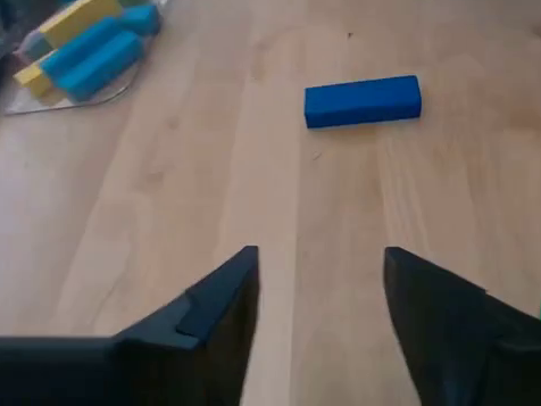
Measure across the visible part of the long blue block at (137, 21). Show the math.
True size ~ 3.4 cm
Opposite edges: (122, 25), (158, 17)
Apparent size = sqrt((158 - 122)**2 + (25 - 17)**2) = 37 px
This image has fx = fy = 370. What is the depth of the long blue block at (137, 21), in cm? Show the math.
Distance from the camera = focal length * true size / apparent size = 370 * 3.4 / 37 = 34.0 cm
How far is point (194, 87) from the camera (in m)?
0.29
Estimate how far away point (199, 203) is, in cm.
22.9
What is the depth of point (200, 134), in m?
0.26
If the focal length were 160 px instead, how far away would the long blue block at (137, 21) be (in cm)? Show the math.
Distance from the camera = focal length * true size / apparent size = 160 * 3.4 / 37 = 14.7 cm
